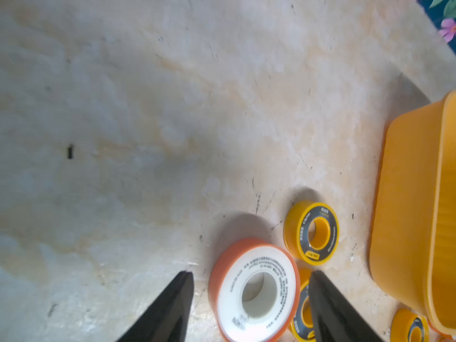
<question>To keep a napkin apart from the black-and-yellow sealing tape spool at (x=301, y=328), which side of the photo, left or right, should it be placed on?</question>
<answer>left</answer>
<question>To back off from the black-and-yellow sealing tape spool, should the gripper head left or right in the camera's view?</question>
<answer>left</answer>
